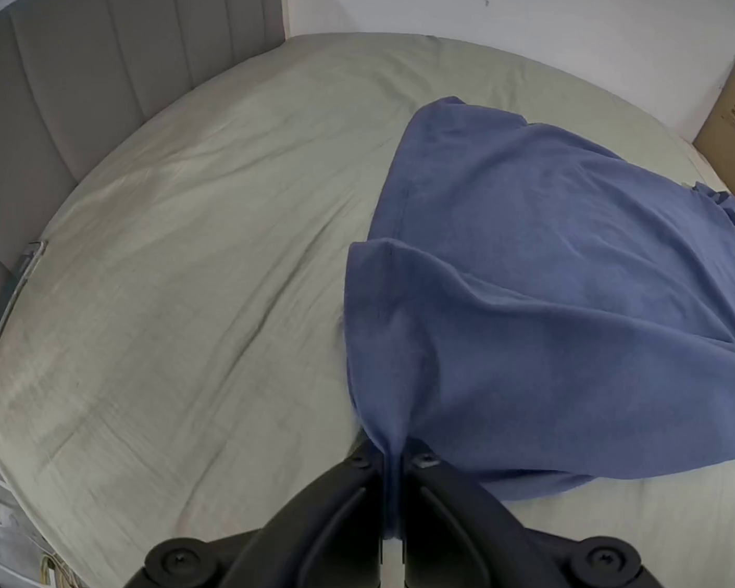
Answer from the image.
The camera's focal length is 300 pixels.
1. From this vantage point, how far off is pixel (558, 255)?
Around 169 mm
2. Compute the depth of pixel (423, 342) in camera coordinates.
Around 142 mm
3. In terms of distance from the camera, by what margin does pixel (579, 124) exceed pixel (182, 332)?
Around 179 mm
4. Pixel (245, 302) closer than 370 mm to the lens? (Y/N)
Y
